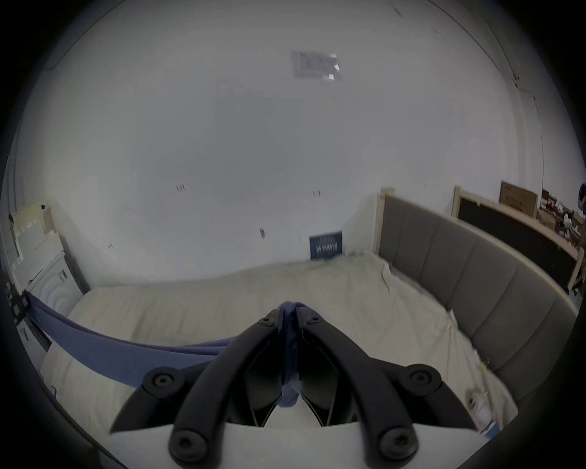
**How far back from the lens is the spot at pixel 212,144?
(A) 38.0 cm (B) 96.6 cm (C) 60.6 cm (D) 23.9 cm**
C

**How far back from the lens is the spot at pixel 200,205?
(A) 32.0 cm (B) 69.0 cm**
B

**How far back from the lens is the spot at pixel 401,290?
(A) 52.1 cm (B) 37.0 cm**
A

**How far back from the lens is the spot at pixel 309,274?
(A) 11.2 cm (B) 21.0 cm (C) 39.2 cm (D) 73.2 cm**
D

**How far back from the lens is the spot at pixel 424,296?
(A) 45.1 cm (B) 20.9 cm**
A

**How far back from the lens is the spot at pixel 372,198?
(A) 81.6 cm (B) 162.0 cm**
A

